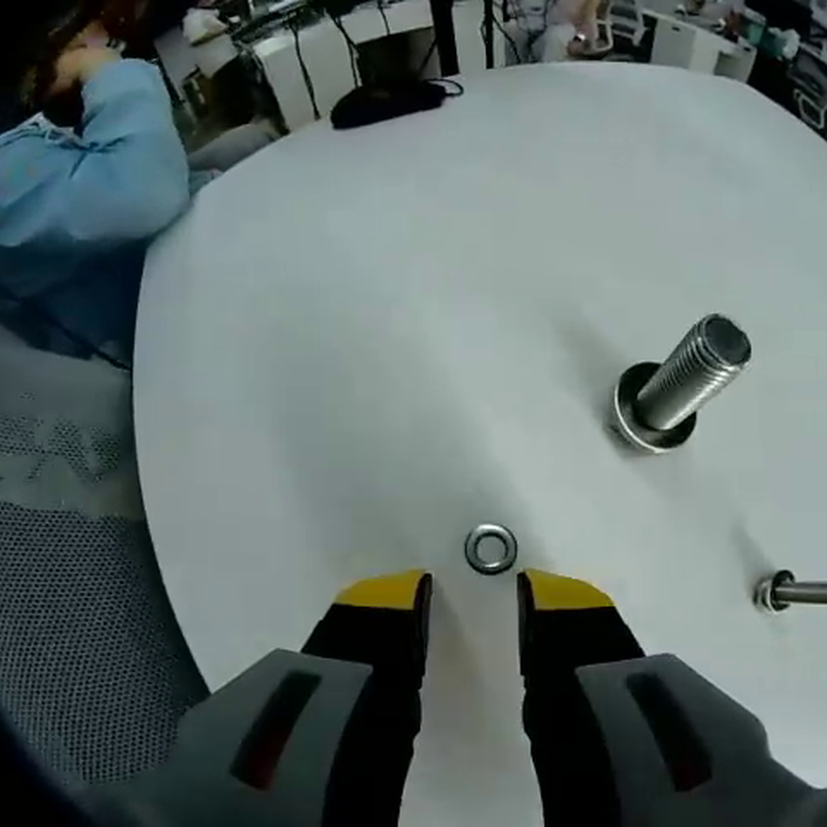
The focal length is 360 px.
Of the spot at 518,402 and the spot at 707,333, the spot at 518,402 is lower.
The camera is 5.4 inches above the work surface.
